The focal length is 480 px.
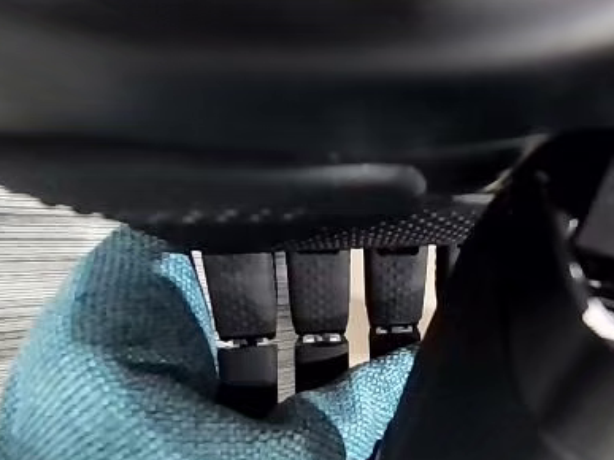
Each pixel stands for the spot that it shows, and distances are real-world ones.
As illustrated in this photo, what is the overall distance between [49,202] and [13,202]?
59.6cm

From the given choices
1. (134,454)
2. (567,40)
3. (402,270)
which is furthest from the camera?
(402,270)

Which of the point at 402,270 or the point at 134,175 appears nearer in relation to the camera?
the point at 134,175

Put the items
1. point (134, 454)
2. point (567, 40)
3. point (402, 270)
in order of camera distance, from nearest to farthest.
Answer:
point (567, 40), point (134, 454), point (402, 270)

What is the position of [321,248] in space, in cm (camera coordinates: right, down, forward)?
(0.3, 0.4, 10.0)

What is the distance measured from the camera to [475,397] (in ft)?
0.201

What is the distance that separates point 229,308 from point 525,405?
0.264 feet

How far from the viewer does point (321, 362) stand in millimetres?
128

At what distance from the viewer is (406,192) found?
2.77 inches

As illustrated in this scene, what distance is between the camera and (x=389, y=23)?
5.0 cm

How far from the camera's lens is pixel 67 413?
2.89 inches

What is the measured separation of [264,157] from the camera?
6.3 centimetres

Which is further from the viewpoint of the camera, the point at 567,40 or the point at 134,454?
the point at 134,454

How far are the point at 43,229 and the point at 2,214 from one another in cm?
4.1

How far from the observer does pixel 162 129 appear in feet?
0.193

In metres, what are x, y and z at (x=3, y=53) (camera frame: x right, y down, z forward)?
(-0.030, -0.017, 0.054)

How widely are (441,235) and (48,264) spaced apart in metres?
0.619

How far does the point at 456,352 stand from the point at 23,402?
68mm

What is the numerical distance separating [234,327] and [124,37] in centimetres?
8.3

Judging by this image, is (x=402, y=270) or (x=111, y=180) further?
(x=402, y=270)

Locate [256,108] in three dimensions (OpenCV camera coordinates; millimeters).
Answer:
(-5, -13, 56)

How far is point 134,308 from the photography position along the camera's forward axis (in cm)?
8.1

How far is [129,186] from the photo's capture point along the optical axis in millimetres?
67
